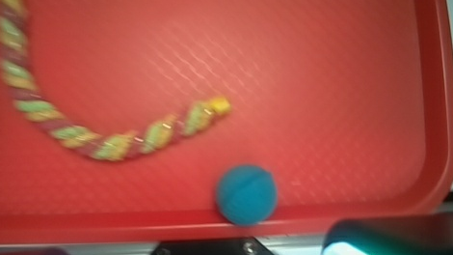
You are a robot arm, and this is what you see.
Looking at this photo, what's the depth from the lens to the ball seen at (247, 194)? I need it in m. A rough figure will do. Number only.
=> 0.19
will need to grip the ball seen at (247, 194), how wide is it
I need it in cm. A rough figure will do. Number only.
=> 4
